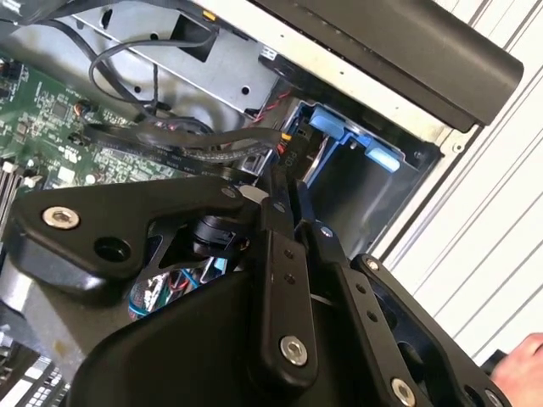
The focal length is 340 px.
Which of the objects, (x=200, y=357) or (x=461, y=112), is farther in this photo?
(x=461, y=112)

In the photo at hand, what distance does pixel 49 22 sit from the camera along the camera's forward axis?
24.6cm

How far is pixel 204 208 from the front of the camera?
0.101m

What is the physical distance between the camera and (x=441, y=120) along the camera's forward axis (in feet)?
0.469

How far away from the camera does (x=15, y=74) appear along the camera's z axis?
0.283 m

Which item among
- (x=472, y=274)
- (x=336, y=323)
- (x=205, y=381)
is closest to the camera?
(x=205, y=381)

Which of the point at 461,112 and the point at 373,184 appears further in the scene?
the point at 373,184

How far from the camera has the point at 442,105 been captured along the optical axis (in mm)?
140

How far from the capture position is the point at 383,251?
16.8cm

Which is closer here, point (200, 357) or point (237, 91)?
point (200, 357)

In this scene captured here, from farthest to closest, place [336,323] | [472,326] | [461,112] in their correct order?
[472,326]
[461,112]
[336,323]

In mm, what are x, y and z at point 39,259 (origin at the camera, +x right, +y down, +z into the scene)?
(-45, 11, 64)

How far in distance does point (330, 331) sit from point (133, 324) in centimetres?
4.7

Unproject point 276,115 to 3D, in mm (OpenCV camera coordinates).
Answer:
(4, -53, 206)

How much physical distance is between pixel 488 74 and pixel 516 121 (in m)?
0.210

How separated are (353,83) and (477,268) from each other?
0.306m

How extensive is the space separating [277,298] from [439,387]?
0.048 m

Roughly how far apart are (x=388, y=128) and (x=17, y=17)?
0.571ft

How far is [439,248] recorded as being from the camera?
1.132 ft

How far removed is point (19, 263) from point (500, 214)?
0.383 m

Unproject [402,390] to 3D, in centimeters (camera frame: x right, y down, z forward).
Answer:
(2.7, 3.8, 6.7)

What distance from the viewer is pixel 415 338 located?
97 millimetres

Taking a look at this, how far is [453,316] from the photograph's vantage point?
374 millimetres
